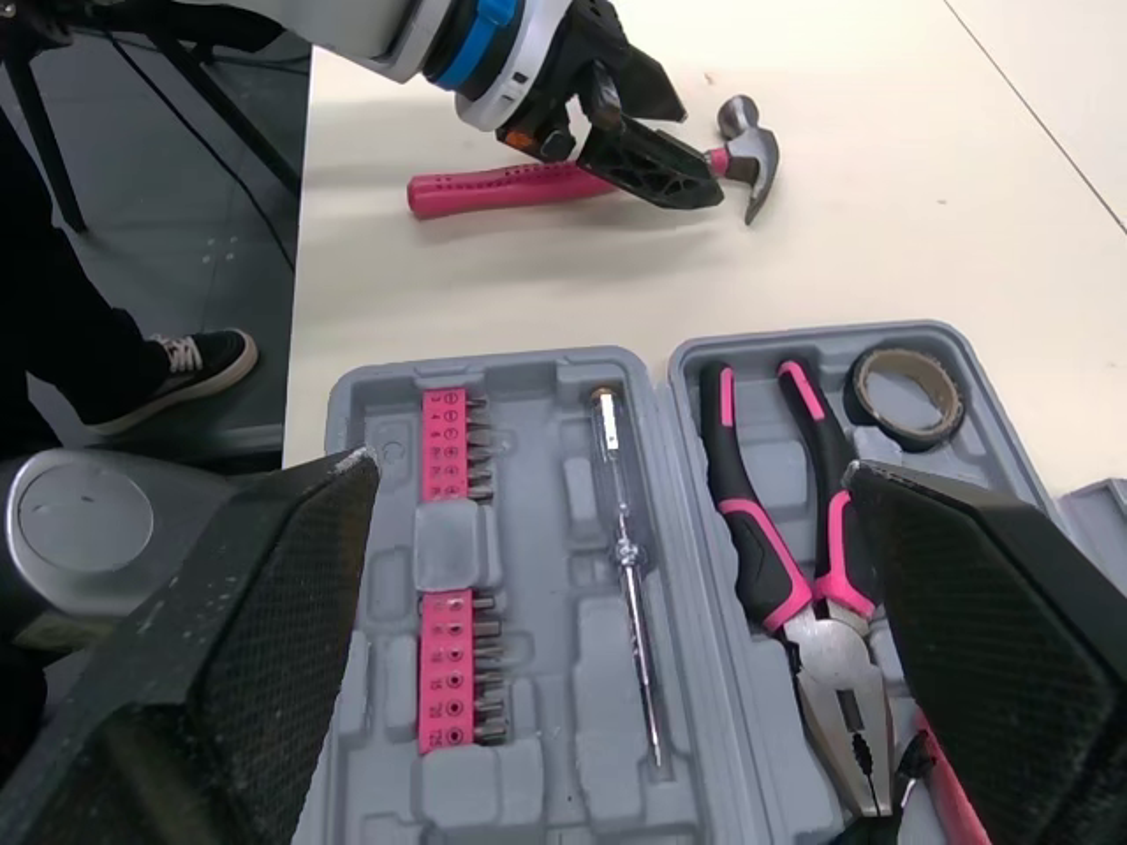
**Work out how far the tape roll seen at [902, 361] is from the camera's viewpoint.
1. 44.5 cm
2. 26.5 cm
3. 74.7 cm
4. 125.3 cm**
2.

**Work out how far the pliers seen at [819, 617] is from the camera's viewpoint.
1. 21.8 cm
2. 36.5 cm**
1.

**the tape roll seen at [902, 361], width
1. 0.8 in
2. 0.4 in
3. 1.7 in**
3.

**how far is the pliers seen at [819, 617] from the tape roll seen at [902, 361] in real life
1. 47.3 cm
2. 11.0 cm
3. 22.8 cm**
2.

